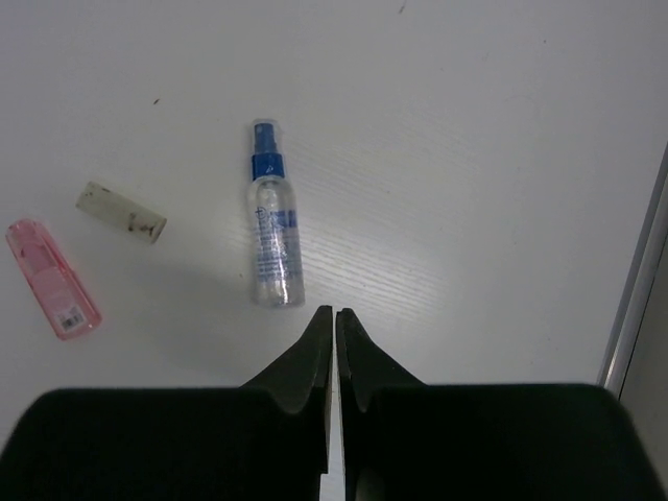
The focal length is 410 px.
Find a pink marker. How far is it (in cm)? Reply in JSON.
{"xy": [73, 315], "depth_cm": 26.6}
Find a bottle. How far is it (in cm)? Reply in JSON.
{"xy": [279, 279], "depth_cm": 27.7}
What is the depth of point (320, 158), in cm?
30.9
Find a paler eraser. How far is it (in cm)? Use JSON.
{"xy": [108, 206], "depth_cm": 27.5}
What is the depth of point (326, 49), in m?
0.312
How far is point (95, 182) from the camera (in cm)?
28.0
